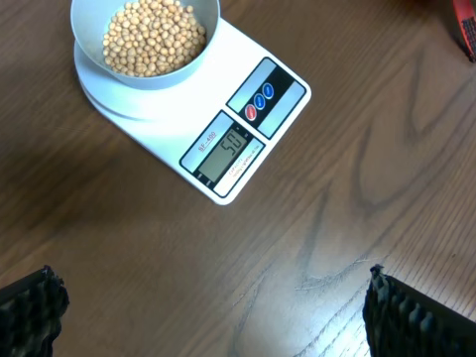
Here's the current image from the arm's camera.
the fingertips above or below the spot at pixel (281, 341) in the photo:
Above
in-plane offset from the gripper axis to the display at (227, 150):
Right by 1.0 cm; down by 3.8 cm
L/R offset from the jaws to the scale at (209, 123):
Left by 0.7 cm
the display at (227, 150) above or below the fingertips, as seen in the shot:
Above
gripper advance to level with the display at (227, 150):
21.7 cm
